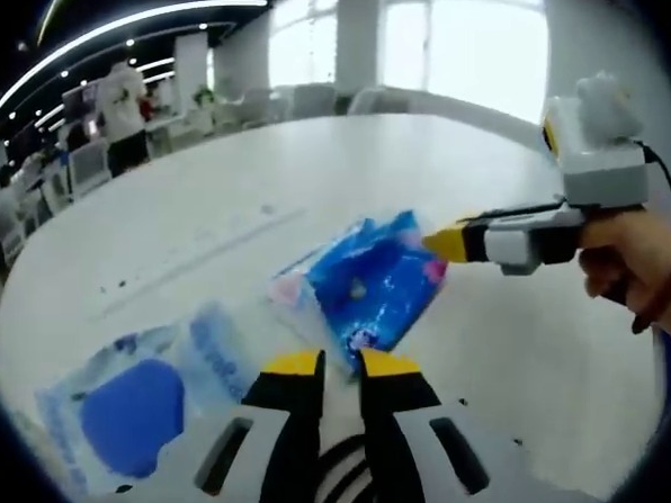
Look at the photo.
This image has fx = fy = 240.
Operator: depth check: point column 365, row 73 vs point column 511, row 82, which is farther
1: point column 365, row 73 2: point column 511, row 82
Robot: 1: point column 365, row 73
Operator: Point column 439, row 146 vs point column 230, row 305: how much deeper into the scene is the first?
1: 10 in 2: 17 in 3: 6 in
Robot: 2: 17 in
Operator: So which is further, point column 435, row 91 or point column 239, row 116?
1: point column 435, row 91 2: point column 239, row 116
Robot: 2: point column 239, row 116
